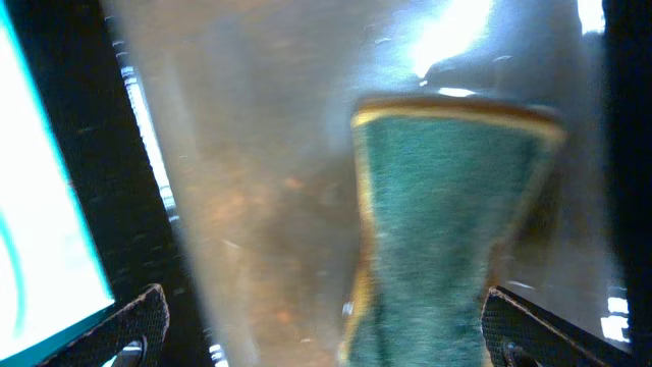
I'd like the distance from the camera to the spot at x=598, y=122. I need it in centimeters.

I'd say 9.7 cm.

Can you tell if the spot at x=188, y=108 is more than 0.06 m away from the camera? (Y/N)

Y

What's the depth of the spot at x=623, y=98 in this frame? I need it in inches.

About 3.6 in from the camera.

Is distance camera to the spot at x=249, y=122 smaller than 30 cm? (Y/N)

Y

